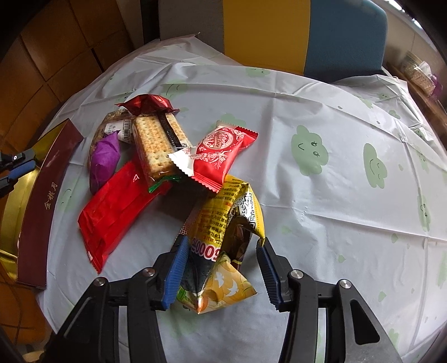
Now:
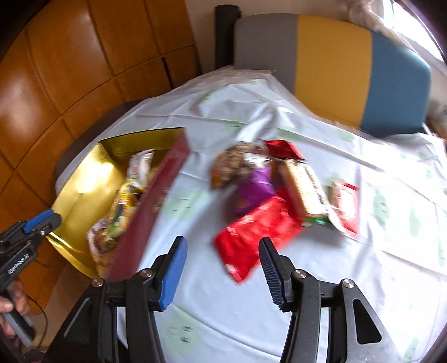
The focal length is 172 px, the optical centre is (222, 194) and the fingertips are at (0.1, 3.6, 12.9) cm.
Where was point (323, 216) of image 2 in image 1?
[176, 171]
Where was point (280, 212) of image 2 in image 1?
[130, 182]
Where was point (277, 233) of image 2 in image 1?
[122, 209]
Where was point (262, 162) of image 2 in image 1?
[121, 129]
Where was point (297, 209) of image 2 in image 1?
[144, 172]
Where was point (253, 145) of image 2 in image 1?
[119, 112]
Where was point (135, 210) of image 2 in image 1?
[25, 212]
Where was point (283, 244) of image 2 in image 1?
[127, 221]
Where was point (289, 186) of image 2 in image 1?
[138, 146]
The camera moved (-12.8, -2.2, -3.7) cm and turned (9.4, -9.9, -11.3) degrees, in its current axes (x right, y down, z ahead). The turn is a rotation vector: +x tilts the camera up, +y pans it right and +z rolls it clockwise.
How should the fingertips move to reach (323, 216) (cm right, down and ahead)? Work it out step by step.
Match in image 1: (176, 171)
Lens distortion: too large to triangulate
Estimated depth ≈ 17.6 cm
Right of the camera ≈ 12.0 cm
Down from the camera ≈ 2.6 cm
Offset = (right, down, depth) − fingertips = (12.0, 2.6, 17.6) − (0.1, 3.6, 12.9) = (11.9, -1.0, 4.7) cm
Would the fingertips close on that exact spot? no
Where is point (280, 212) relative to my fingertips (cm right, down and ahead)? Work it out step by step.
Match in image 1: (130, 182)
Lens distortion: too large to triangulate
Estimated depth ≈ 19.2 cm
Right of the camera ≈ 6.8 cm
Down from the camera ≈ 2.1 cm
Offset = (right, down, depth) − fingertips = (6.8, 2.1, 19.2) − (0.1, 3.6, 12.9) = (6.7, -1.5, 6.3) cm
Would the fingertips close on that exact spot? no
